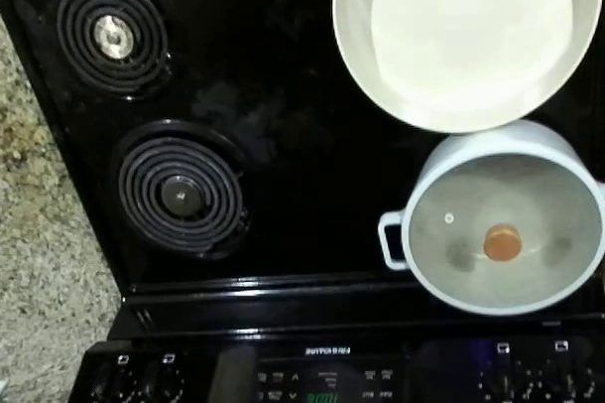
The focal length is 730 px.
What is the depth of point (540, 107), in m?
0.891
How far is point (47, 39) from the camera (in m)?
0.945
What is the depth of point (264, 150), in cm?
100.5
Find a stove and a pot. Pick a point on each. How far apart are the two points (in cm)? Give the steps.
Stove: at (241, 165), depth ≈ 102.3 cm
Pot: at (501, 219), depth ≈ 91.3 cm
Gap across the image ≈ 35.0 cm
Depth gap = 102.3 - 91.3 = 11.0 cm
Total distance = √(gap across the image² + depth gap²) = √(35.0² + 11.0²) = 36.7 cm
